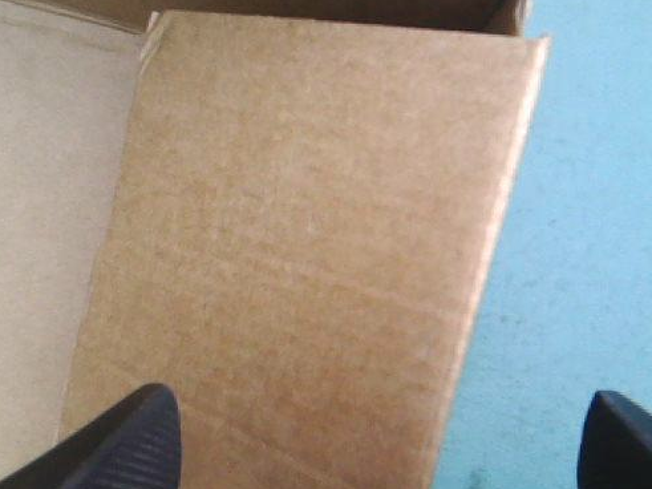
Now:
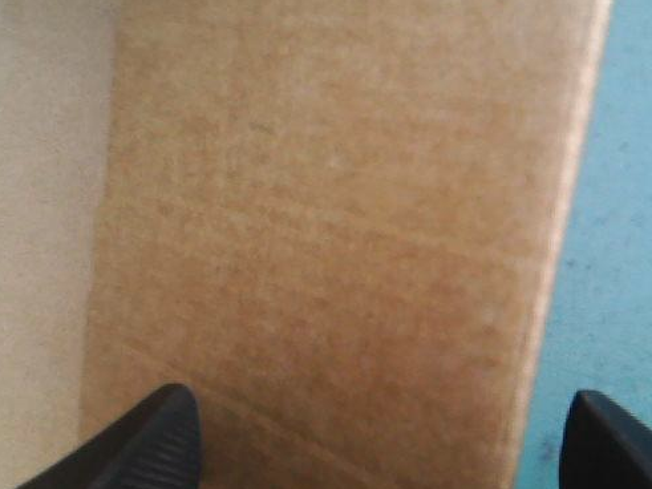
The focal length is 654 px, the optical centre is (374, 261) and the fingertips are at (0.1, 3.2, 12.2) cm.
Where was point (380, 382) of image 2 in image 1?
[335, 401]
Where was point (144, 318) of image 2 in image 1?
[132, 344]
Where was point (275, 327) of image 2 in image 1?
[250, 355]
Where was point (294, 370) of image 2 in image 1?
[264, 390]
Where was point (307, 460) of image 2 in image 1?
[270, 463]
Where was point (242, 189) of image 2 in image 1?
[232, 243]
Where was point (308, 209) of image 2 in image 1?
[286, 263]
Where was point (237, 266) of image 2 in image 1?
[221, 304]
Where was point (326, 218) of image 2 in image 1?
[300, 271]
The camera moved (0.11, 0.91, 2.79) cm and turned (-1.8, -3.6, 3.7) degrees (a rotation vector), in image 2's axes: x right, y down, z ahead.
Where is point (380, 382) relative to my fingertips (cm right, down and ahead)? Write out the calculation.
Match in image 1: (335, 401)
Lens distortion: small
Without the rotation = (335, 401) rotated by (1.8, 3.6, -3.7) degrees = (385, 380)
Shift in x = 385 - 380 = 5 px, too small to triangulate
Estimated depth ≈ 10.0 cm
Right of the camera = (x - centre x) × depth / focal length = (380 - 374) × 10.0 / 654 = 0.1 cm
Down from the camera = (y - centre y) × depth / focal length = (382 - 261) × 10.0 / 654 = 1.9 cm
Offset = (right, down, depth) - fingertips = (0.1, 1.9, 10.0) - (0.1, 3.2, 12.2) = (0.0, -1.3, -2.2) cm
Between the fingers? no
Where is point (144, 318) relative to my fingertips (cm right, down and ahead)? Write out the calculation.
Match in image 1: (132, 344)
Lens distortion: small
Without the rotation = (132, 344) rotated by (1.8, 3.6, -3.7) degrees = (184, 335)
Shift in x = 184 - 144 = 40 px
Pixels from centre = 184 - 374 = -190 px
Depth = (focal length × move right - pixels from centre × move ahead) / shift = (654 × 0.11 - (-190) × 2.79) / 40 = (71.94 - (-530.1)) / 40 = 602.04 / 40 = 15.1 cm
Right of the camera = (x - centre x) × depth / focal length = (144 - 374) × 15.1 / 654 = -5.3 cm
Down from the camera = (y - centre y) × depth / focal length = (318 - 261) × 15.1 / 654 = 1.3 cm
Offset = (right, down, depth) - fingertips = (-5.3, 1.3, 15.1) - (0.1, 3.2, 12.2) = (-5.4, -1.9, 2.9) cm
Between the fingers? no
